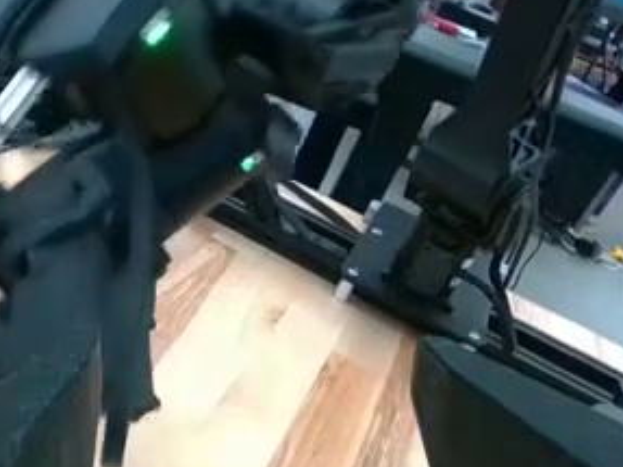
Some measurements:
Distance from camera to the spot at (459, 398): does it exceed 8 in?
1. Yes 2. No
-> 2.
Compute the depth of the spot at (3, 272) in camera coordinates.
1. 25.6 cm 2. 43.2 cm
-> 1.
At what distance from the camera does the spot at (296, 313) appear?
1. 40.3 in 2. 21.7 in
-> 2.
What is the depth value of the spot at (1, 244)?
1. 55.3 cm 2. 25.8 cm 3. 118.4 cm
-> 2.
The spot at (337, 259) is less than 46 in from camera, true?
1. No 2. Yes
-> 2.
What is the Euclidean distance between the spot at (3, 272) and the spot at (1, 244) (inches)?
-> 0.4 in.
